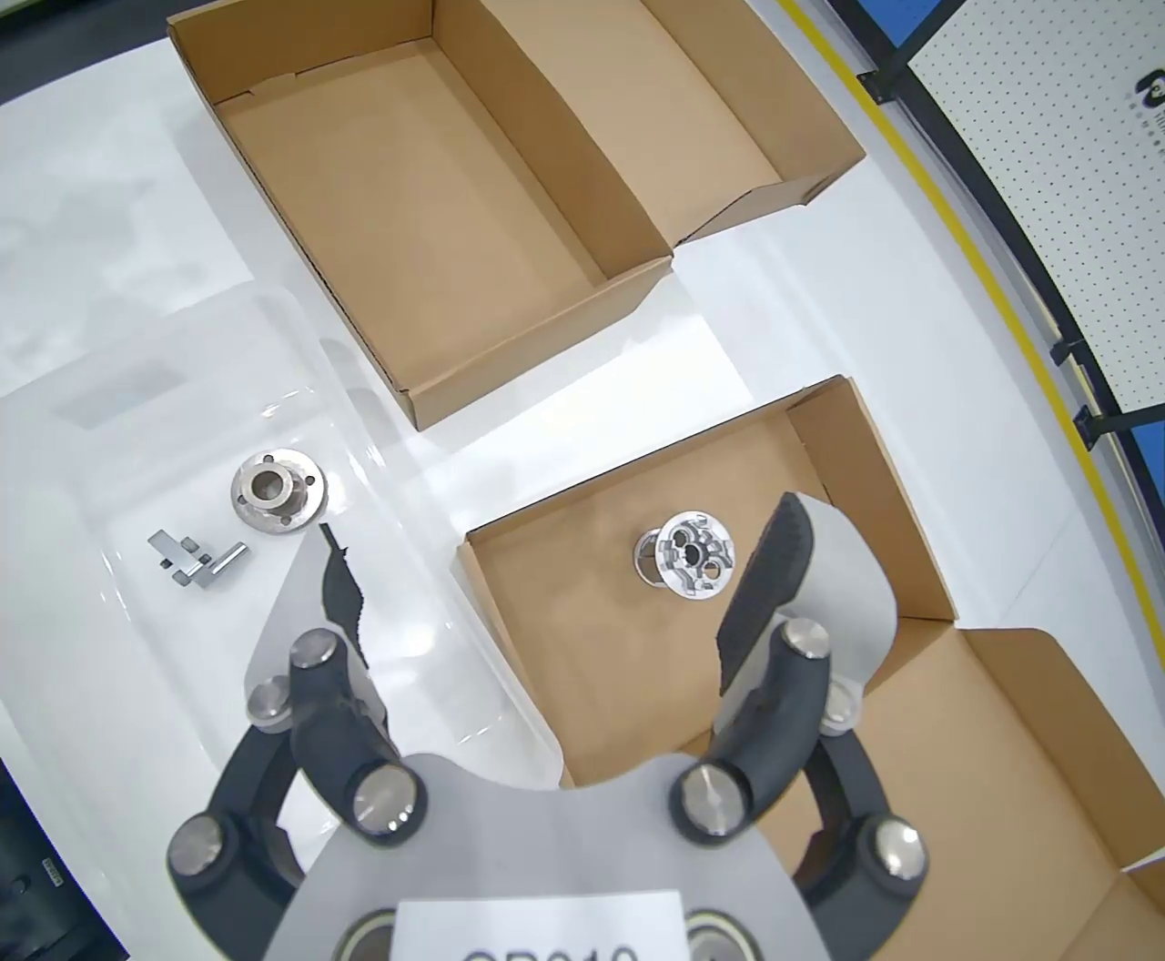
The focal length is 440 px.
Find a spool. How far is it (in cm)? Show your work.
Location: (688, 568)
Endpoints: (672, 591), (702, 511)
Span in the image = sqrt((702 - 672)**2 + (591 - 511)**2) = 85 px
Actual span ~ 5.6 cm
Distance from the camera = focal length * actual span / span in the image = 440 * 5.6 / 85 = 29.0 cm
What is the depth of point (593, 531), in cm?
33.5
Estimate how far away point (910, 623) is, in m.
0.34
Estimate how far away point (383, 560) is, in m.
0.30
